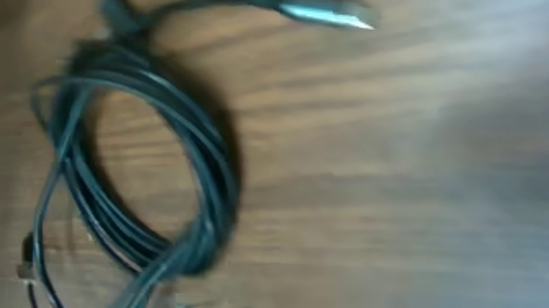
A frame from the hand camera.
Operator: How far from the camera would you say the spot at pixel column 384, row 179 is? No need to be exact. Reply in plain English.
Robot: About 20 centimeters from the camera.
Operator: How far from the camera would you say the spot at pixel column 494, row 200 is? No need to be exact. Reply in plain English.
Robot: The depth is 18 centimeters.
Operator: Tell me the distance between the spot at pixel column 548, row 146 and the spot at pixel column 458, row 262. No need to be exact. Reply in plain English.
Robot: The distance is about 5 centimeters.
